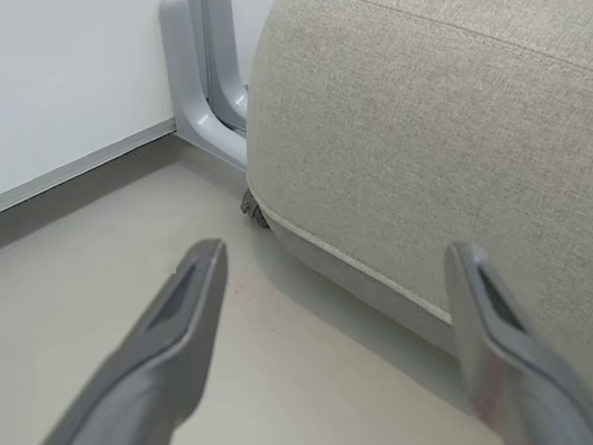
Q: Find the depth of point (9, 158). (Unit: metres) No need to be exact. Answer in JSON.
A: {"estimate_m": 0.64}
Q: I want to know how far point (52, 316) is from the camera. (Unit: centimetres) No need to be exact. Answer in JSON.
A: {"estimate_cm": 60}
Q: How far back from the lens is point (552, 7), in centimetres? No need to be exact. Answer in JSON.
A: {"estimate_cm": 36}
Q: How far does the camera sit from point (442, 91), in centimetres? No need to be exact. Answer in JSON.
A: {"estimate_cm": 38}
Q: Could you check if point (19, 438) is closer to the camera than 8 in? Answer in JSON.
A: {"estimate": false}
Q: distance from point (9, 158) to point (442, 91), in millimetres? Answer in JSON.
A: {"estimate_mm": 498}
